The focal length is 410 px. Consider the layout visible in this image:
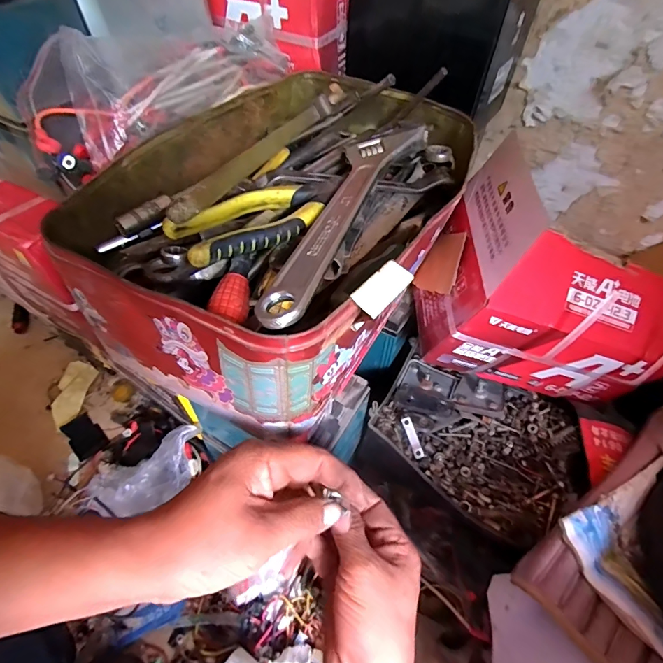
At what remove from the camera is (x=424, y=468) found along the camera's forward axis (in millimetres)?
558

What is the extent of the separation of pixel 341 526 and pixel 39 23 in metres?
0.496

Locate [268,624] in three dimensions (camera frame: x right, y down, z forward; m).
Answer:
(-0.095, 0.441, 0.610)

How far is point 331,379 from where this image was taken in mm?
308

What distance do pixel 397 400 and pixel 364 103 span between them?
1.337 feet

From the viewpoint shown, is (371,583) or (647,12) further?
(647,12)

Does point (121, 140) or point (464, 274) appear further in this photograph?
point (464, 274)

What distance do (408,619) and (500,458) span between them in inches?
13.69

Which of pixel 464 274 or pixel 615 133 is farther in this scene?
pixel 615 133

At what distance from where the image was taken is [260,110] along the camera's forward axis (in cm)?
49.2

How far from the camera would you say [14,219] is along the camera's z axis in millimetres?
455

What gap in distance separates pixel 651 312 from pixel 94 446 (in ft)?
3.125

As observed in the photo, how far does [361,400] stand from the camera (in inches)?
19.97

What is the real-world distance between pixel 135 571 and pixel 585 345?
1.704 feet

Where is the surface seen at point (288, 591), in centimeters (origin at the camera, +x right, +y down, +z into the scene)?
(-6.6, 40.0, 62.6)

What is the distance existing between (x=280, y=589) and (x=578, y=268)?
2.029ft

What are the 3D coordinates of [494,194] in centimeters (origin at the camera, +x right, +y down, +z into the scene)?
(18.8, -15.8, 46.7)

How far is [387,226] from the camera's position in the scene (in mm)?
401

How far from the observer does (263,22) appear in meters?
0.490

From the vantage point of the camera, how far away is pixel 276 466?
270 millimetres

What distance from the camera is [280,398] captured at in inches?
11.00

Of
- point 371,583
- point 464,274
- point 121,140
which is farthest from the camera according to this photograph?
point 464,274

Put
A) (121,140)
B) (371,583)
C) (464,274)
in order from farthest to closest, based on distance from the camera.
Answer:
(464,274), (121,140), (371,583)
